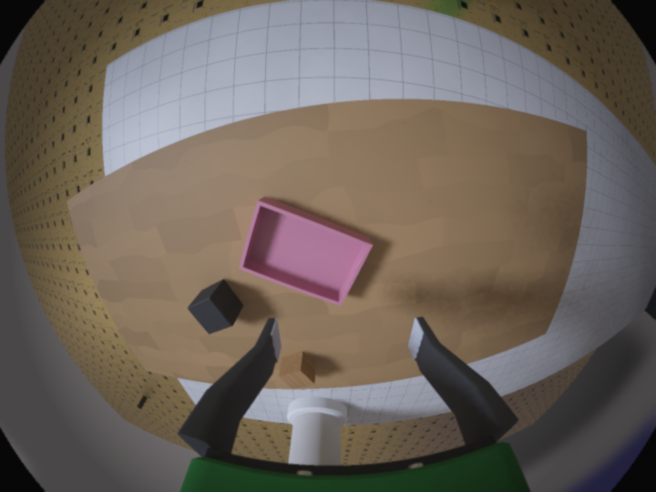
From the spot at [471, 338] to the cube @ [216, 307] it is 28.8 cm.
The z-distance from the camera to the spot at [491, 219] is 18.1 cm.
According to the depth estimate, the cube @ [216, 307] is 17.9 cm from the camera.
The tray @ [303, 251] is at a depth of 19.2 cm.
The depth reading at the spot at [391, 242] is 19.1 cm.
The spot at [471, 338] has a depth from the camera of 23.7 cm.
